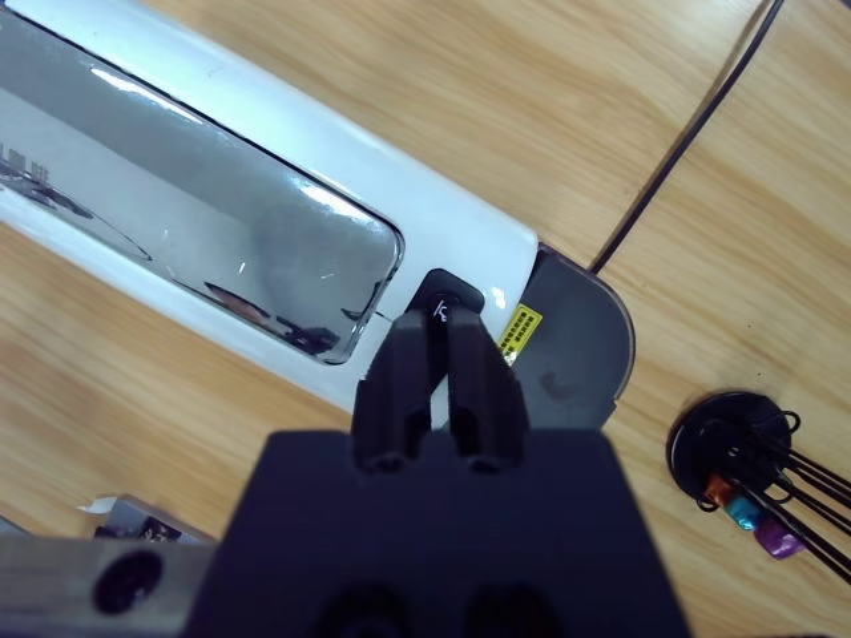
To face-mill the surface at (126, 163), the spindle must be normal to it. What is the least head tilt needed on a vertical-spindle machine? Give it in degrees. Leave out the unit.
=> 1
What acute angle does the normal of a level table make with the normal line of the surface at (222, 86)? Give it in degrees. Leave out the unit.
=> 40
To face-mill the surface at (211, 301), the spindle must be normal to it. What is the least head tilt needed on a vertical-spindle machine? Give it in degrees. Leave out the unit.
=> 21
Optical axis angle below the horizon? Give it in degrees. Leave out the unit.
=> 82
